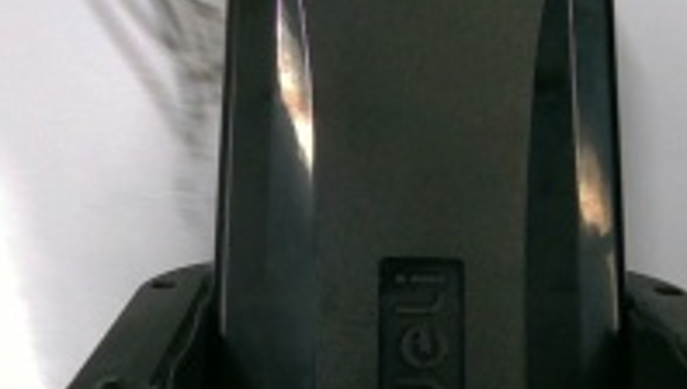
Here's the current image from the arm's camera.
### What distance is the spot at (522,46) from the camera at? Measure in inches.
That's 3.4 in.

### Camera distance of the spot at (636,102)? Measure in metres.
Around 0.128 m.

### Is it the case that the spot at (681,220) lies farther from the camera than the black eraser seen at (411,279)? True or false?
True

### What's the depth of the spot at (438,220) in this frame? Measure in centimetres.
8.1 cm.

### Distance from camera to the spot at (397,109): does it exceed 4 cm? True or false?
True

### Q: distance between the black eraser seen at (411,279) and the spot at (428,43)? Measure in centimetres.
roughly 2.6 cm

